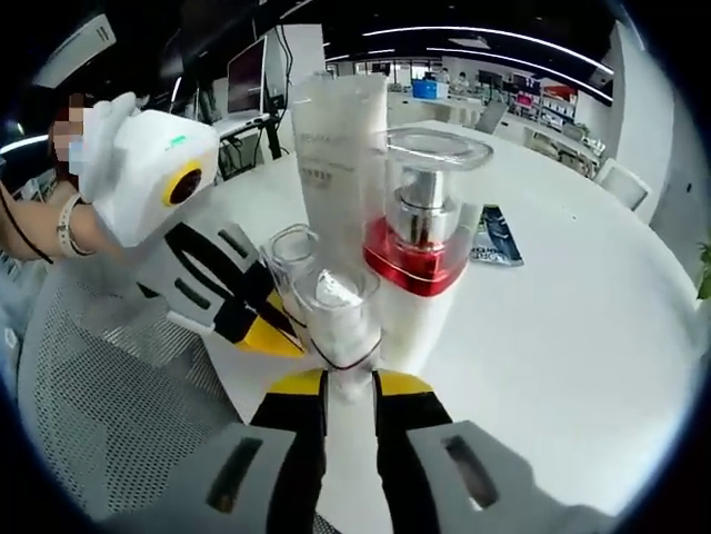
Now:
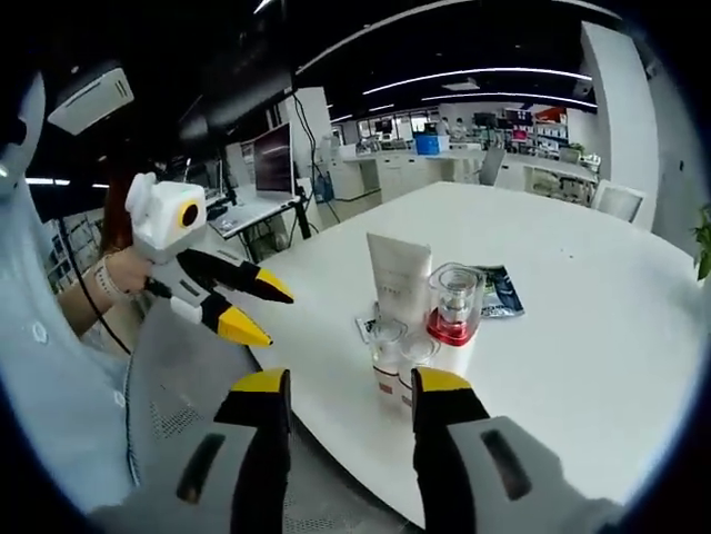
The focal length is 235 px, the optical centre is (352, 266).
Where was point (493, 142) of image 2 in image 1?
[495, 101]
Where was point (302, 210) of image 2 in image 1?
[274, 131]
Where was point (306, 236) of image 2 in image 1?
[275, 156]
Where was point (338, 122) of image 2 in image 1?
[333, 62]
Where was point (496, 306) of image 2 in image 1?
[487, 249]
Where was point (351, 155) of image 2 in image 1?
hidden
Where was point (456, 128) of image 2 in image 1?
[457, 81]
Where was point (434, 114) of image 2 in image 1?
[437, 65]
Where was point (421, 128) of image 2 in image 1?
[421, 76]
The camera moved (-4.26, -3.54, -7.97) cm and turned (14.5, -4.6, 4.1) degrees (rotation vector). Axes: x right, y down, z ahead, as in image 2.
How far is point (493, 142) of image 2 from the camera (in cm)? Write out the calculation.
In image 1: (495, 101)
Lens distortion: too large to triangulate
Depth ≈ 352.2 cm
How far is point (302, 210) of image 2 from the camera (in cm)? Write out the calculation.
In image 1: (274, 131)
Lens distortion: too large to triangulate
Depth ≈ 86.4 cm
